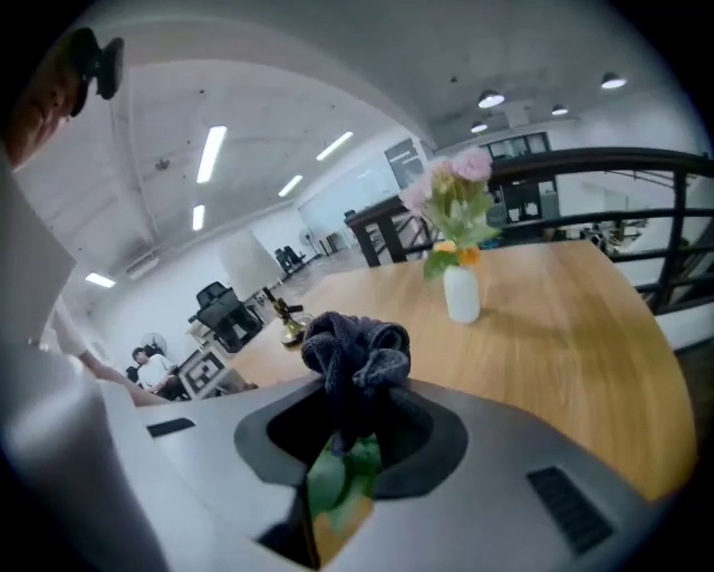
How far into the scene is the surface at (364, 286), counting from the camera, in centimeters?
65.7 cm

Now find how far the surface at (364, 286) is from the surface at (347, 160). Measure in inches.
205.7 in

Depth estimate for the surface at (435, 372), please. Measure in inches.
9.7 in

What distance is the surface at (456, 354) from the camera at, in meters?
0.253 m

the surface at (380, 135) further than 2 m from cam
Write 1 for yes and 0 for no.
1

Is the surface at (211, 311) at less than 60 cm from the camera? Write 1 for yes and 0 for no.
0

